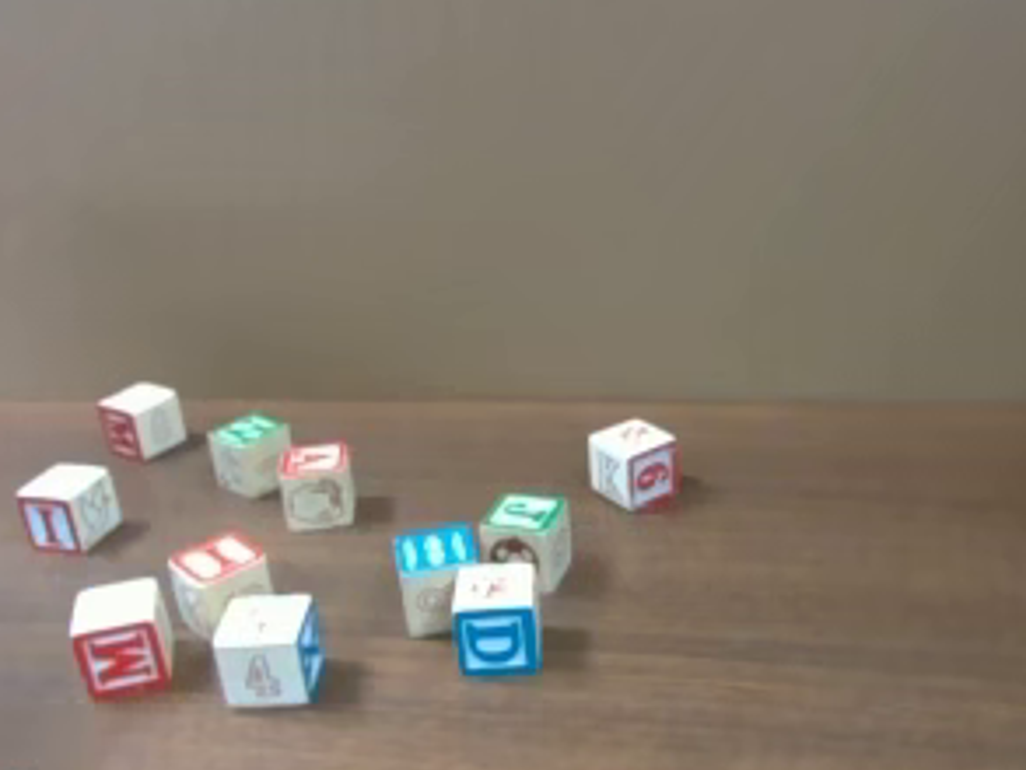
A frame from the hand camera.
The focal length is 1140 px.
<question>In this image, is the red-faced cube at [120, 631] narrower than 0.6 inches?
A. No
B. Yes</question>
<answer>A</answer>
<question>Camera distance of the red-faced cube at [120, 631]?
A. 5 inches
B. 16 inches
C. 9 inches
D. 30 inches</question>
<answer>B</answer>
